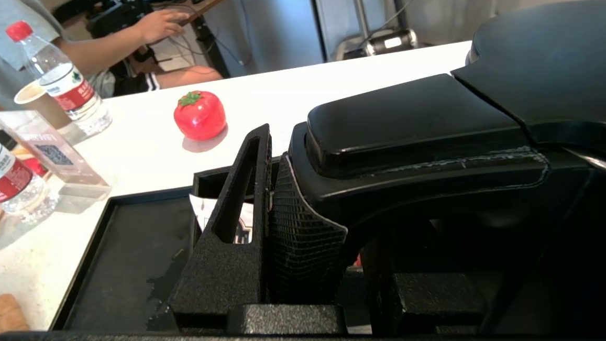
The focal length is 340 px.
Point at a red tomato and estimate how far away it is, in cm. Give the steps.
Pixel: (199, 117)
Edge pixels: (188, 92), (211, 138)
Apparent size = √((211 - 188)² + (138 - 92)²) = 51 px
True size ≈ 7.9 cm
Distance from the camera = focal length · true size / apparent size = 340 · 7.9 / 51 = 52.7 cm
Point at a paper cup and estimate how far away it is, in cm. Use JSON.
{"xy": [32, 98], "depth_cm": 60.5}
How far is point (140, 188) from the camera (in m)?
0.499
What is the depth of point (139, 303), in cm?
36.7
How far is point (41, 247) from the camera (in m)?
0.475
